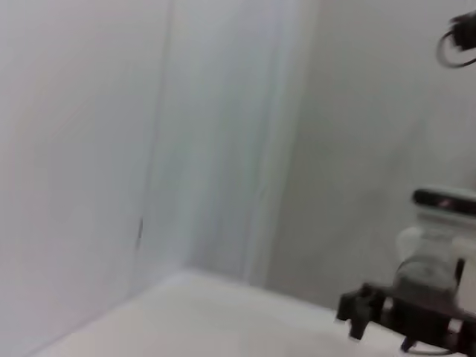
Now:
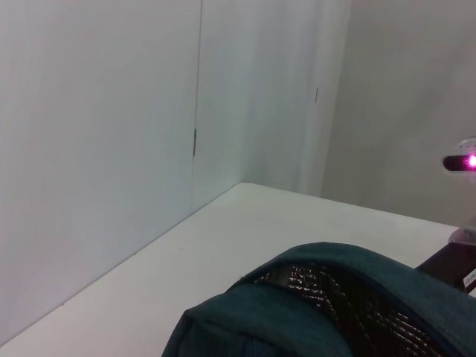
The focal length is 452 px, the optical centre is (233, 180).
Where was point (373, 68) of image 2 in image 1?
[316, 169]
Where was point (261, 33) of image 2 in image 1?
[212, 135]
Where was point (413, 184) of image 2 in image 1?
[349, 281]
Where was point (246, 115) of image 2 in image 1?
[193, 207]
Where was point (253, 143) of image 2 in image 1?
[197, 233]
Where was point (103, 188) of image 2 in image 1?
[44, 272]
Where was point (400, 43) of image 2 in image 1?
[340, 150]
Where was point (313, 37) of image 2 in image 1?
[261, 139]
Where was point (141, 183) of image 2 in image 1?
[82, 268]
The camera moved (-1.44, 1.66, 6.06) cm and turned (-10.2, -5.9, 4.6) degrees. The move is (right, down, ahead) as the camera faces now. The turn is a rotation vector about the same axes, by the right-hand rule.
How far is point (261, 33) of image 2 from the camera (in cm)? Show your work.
Match in image 1: (212, 135)
Lens distortion: small
With the camera's turn undone = (212, 135) rotated by (10.2, 5.9, -4.6) degrees = (252, 51)
Parallax in y = 51 − 33 = 18 px
Pixels from centre = 51 − 180 = -129 px
Depth = (focal length × move down − pixels from centre × move ahead) / parallax = (452 × 1.66 − (-129) × 6.06) / 18 = (750.32 − (-781.74)) / 18 = 1532.06 / 18 = 85.1 cm
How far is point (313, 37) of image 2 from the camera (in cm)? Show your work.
Match in image 1: (261, 139)
Lens distortion: small
With the camera's turn undone = (261, 139) rotated by (10.2, 5.9, -4.6) degrees = (303, 50)
Parallax in y = 50 − 37 = 13 px
Pixels from centre = 50 − 180 = -130 px
Depth = (focal length × move down − pixels from centre × move ahead) / parallax = (452 × 1.66 − (-130) × 6.06) / 13 = (750.32 − (-787.8)) / 13 = 1538.12 / 13 = 118.3 cm
